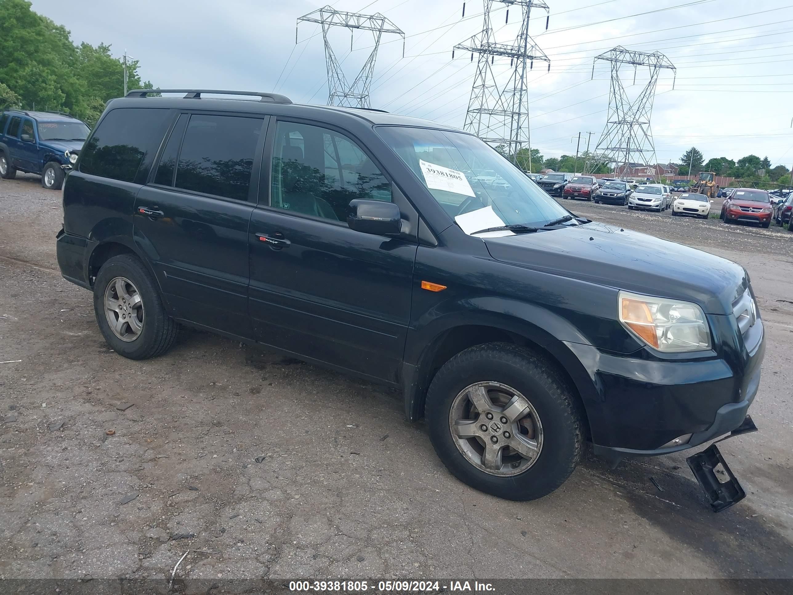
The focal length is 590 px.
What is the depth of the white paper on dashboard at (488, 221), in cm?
336.5
